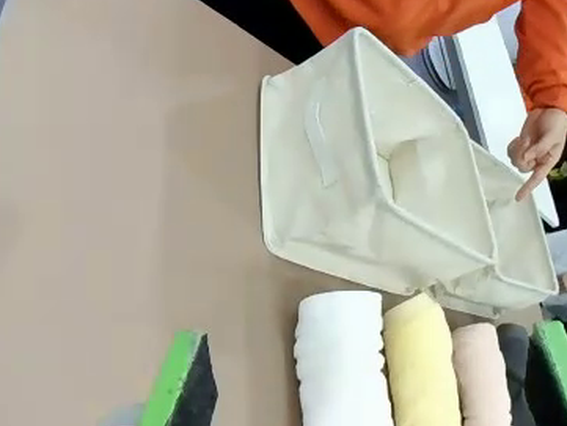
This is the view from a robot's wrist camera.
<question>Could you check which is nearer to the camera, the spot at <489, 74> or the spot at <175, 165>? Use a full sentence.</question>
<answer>Of the spot at <175, 165> and the spot at <489, 74>, the one nearer the lens is the spot at <175, 165>.</answer>
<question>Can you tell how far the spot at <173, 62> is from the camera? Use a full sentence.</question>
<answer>The image puts the spot at <173, 62> at a depth of 54.3 centimetres.</answer>
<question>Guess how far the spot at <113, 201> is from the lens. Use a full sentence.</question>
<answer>The camera sees the spot at <113, 201> at a depth of 43.8 centimetres.</answer>
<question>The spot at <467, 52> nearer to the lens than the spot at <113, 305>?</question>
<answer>no</answer>
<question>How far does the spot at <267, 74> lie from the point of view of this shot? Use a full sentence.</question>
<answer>From where the picture was taken, the spot at <267, 74> is about 66.1 centimetres away.</answer>
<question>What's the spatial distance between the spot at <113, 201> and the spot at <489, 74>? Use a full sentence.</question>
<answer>The estimated distance from the spot at <489, 74> to the spot at <113, 201> is 145.8 centimetres.</answer>
